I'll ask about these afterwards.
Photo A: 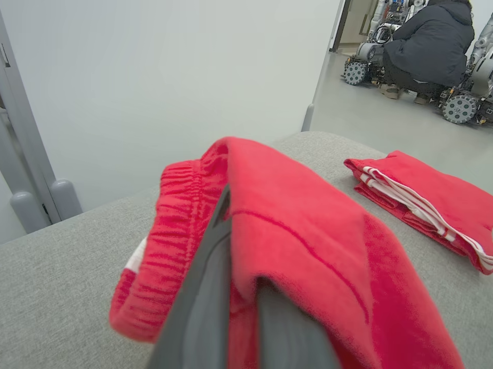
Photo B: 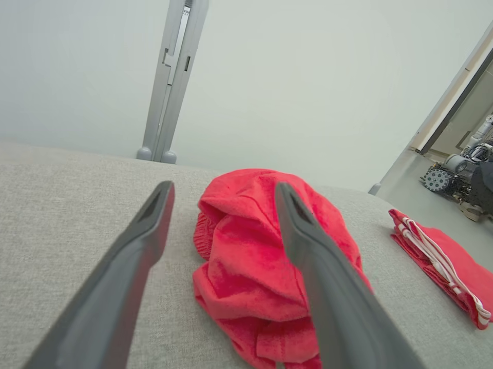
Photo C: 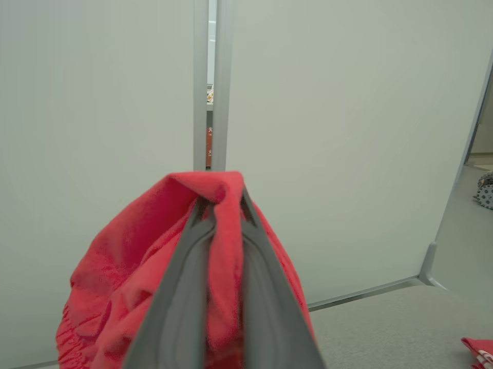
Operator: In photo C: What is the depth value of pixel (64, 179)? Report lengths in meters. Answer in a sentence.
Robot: Along the camera's viewing axis, pixel (64, 179) is 0.49 m out.
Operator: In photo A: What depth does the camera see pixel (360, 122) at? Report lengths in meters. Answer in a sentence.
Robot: The estimated depth of pixel (360, 122) from the camera is 1.80 m.
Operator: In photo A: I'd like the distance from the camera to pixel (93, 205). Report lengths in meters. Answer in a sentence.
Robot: From where the picture was taken, pixel (93, 205) is about 0.58 m away.
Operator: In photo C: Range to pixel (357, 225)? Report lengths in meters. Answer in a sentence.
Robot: Relative to the camera, pixel (357, 225) sits at a depth of 0.90 m.
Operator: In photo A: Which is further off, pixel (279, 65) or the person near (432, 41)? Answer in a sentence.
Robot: Of pixel (279, 65) and the person near (432, 41), the camera is farther from the person near (432, 41).
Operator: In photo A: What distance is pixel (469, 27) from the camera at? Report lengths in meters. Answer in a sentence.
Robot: The distance between the lens and pixel (469, 27) is 1.79 m.
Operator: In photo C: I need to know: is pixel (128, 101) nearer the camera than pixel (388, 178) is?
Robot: yes
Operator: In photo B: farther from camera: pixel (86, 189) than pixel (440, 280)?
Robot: no
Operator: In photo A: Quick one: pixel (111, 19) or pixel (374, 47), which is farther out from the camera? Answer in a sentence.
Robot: Of the two, pixel (374, 47) and pixel (111, 19), the farther is pixel (374, 47).
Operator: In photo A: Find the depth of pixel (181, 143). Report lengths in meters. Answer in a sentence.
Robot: The picture puts pixel (181, 143) at a depth of 0.67 m.
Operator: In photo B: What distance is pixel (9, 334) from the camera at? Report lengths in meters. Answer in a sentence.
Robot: Looking through the camera, pixel (9, 334) is about 0.13 m away.
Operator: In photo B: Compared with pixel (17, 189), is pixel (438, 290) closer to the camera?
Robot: no
